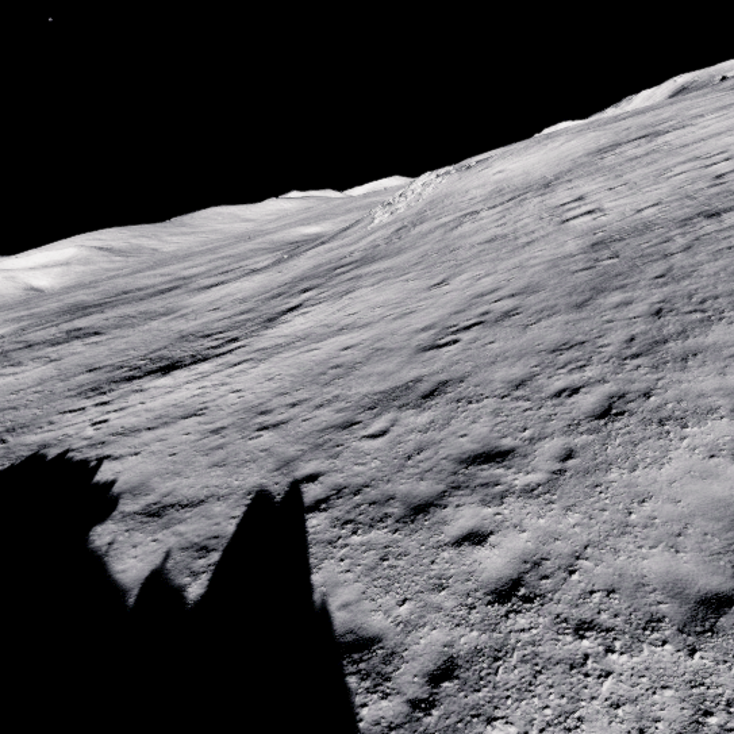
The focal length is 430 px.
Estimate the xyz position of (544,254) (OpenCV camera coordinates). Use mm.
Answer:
(6996, -4399, 17045)

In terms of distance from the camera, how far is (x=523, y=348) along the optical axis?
11302mm

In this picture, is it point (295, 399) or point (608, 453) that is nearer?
point (608, 453)

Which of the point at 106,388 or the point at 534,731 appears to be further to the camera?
the point at 106,388

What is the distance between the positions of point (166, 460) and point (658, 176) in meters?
23.7

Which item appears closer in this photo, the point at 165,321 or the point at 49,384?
the point at 49,384

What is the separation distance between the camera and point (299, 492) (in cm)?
912

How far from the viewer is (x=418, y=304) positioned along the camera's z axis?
695 inches

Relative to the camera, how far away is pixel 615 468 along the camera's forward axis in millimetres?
6802

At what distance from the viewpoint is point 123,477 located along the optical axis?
12.3m

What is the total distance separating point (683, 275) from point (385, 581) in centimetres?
1123

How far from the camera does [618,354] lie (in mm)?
9486

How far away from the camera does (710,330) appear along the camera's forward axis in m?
9.00

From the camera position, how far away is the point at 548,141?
37.0m

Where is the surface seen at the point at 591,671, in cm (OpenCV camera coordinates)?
(243, 329, 446)

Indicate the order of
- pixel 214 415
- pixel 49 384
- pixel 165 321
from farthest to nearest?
pixel 165 321 → pixel 49 384 → pixel 214 415

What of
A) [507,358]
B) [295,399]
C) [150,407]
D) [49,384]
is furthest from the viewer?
[49,384]

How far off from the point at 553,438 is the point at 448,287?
36.9ft

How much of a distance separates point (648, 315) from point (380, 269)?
55.0 feet

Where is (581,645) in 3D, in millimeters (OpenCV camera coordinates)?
(2453, 3174, 4714)

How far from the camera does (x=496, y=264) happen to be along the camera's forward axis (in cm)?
1828

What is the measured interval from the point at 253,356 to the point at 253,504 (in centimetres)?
1099

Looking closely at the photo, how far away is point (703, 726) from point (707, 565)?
1.84 metres
